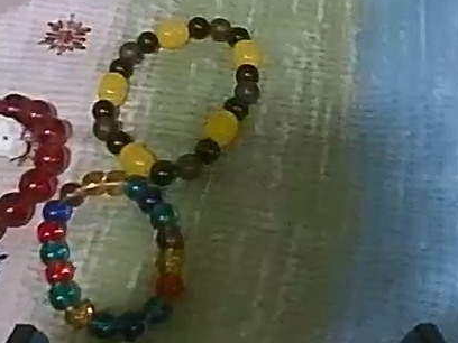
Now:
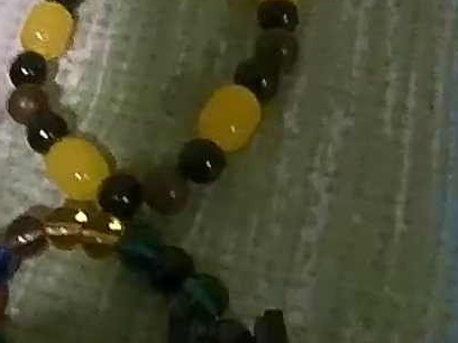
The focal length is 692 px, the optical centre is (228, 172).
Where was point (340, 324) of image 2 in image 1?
[292, 228]
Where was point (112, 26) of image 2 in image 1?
[151, 87]
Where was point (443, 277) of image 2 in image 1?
[348, 200]
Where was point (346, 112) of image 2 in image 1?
[289, 122]
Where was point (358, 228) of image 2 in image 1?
[298, 179]
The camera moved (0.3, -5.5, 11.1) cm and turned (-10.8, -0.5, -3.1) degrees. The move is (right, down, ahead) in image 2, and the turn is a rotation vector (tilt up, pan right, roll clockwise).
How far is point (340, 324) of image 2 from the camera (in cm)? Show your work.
In image 1: (292, 228)
Lens distortion: too large to triangulate
Depth ≈ 13.3 cm
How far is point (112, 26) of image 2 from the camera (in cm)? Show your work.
In image 1: (151, 87)
Lens distortion: small
Without the rotation = (151, 87) rotated by (10.8, 0.5, 3.1) degrees = (162, -54)
Disparity in y = -54 - 26 = -80 px
Pixels from centre = -54 - 172 = -226 px
Depth = (focal length · move down - pixels from centre · move ahead) / disparity = (692 · (-5.5) - (-226) · 11.1) / (-80) = (-3806 - (-2508.6)) / (-80) = -1297.4 / (-80) = 16.2 cm
